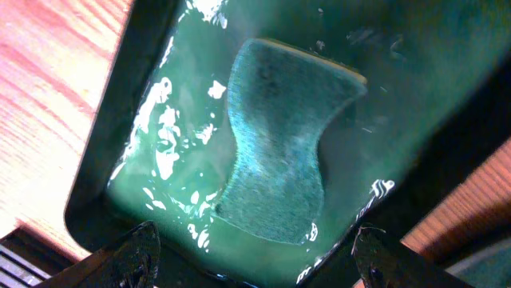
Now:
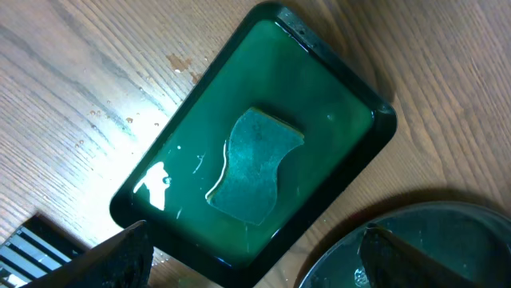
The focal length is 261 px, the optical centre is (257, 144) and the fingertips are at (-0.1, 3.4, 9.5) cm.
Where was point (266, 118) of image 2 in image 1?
[281, 51]
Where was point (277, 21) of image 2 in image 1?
out of view
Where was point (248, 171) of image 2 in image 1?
[265, 157]
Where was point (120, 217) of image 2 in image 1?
[86, 235]
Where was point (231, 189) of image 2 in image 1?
[244, 188]
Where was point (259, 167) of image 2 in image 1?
[283, 147]
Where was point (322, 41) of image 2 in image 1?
out of view
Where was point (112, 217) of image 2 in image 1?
[73, 236]
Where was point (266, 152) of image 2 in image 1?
[291, 118]
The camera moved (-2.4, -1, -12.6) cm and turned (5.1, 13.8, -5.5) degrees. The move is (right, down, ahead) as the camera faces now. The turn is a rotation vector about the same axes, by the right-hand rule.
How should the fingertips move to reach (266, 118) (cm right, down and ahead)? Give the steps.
In image 1: (281, 51)
Lens distortion: small
Without the rotation = (281, 51) rotated by (-5.1, -13.8, 5.5) degrees = (226, 76)
Shift in y = 76 - 118 = -42 px
Pixels from centre = 76 - 144 = -68 px
Depth = (focal length · move down - pixels from centre · move ahead) / shift = (261 · (-1) - (-68) · (-12.6)) / (-42) = (-261 - 856.8) / (-42) = -1117.8 / (-42) = 26.6 cm
Right of the camera = (x - centre x) · depth / focal length = (266 - 257) · 26.6 / 261 = 0.9 cm
Down from the camera = (y - centre y) · depth / focal length = (118 - 144) · 26.6 / 261 = -2.6 cm
Offset = (right, down, depth) - fingertips = (0.9, -2.6, 26.6) - (-0.1, 3.4, 9.5) = (1.0, -6.0, 17.1) cm
Would the fingertips close on that exact spot? no
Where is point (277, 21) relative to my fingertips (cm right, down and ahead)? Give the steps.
In image 1: out of view, so can't triangulate
Estimated depth ≈ 26.1 cm
Right of the camera = (x - centre x) · depth / focal length = (277 - 257) · 26.1 / 261 = 2.0 cm
Down from the camera = (y - centre y) · depth / focal length = (21 - 144) · 26.1 / 261 = -12.3 cm
Offset = (right, down, depth) - fingertips = (2.0, -12.3, 26.1) - (-0.1, 3.4, 9.5) = (2.1, -15.7, 16.6) cm
Would the fingertips close on that exact spot? no
